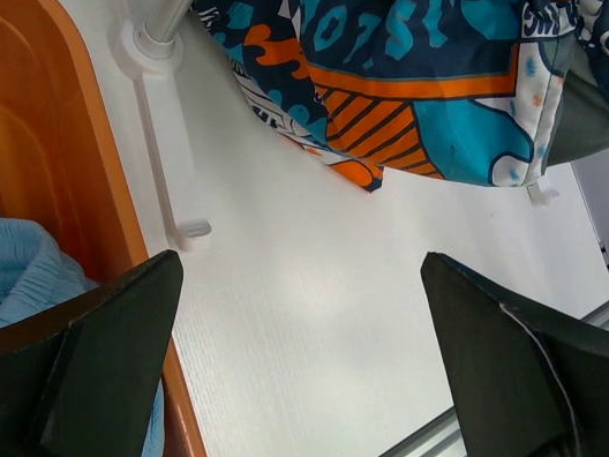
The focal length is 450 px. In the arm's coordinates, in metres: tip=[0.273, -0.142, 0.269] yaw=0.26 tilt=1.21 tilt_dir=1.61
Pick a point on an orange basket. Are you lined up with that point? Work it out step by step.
Orange basket: pixel (24, 128)
Spot straight below the gripper: (147, 305)
Gap right in the image: about -0.105 m
Gap up in the image: about 0.121 m
Image right, in the arm's axes = (cos(yaw), sin(yaw)) = (cos(0.26), sin(0.26)) = (0.966, 0.257)
Image up, in the arm's axes = (-sin(yaw), cos(yaw)) = (-0.257, 0.966)
Move = gap right * image right + gap up * image up = -0.105 * (0.966, 0.257) + 0.121 * (-0.257, 0.966) = (-0.133, 0.090) m
Target = tip + move = (0.273, -0.142) + (-0.133, 0.090) = (0.140, -0.052) m
Distance to move = sqrt((-0.133)^2 + 0.090^2) = 0.161 m
Lined up (within 0.02 m)? 0.161 >= 0.02, so no
